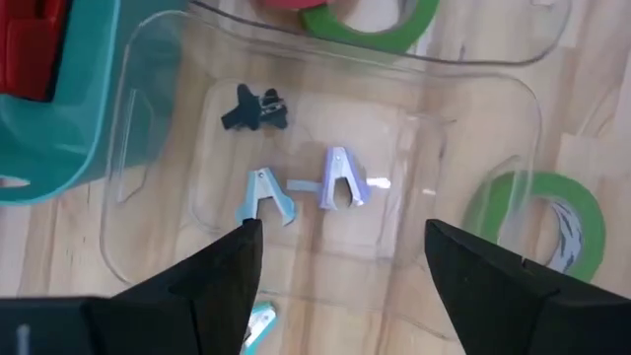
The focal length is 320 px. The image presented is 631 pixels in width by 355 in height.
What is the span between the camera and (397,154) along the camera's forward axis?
0.975 feet

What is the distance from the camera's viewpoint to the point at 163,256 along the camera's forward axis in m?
0.298

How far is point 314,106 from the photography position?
0.957ft

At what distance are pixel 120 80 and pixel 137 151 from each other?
6.7 cm

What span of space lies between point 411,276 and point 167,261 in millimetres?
233

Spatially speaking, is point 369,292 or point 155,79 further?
point 369,292

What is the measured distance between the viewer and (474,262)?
78 mm

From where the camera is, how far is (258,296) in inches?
11.94

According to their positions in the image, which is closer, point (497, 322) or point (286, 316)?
point (497, 322)

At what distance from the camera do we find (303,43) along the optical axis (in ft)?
0.943

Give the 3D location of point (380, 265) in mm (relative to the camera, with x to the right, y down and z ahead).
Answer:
(59, 81, 305)

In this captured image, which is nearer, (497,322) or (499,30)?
(497,322)

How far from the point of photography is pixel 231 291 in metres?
0.076

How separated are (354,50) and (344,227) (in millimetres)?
157

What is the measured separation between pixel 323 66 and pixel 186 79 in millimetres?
123

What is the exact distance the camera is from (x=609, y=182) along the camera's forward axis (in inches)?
11.98

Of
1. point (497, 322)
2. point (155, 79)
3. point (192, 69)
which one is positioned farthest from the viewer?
point (192, 69)

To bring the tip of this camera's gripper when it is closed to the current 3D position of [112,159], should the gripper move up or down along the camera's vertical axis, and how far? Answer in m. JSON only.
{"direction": "up", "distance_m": 0.033}

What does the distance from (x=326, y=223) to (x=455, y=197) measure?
0.124 metres

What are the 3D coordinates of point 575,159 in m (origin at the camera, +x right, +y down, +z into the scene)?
(0.245, -0.021, 0.301)

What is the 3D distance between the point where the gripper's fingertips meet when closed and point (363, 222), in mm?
195

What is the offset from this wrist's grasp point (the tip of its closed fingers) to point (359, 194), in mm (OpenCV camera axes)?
(27, -7, 177)

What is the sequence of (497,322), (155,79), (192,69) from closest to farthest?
(497,322) < (155,79) < (192,69)

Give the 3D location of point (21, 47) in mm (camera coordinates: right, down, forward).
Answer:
(-230, -103, 245)

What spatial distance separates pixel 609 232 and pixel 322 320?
29.2cm

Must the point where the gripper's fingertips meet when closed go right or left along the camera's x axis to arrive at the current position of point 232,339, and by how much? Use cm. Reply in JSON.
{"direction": "left", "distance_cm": 3.2}

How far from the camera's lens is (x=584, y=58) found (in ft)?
0.967
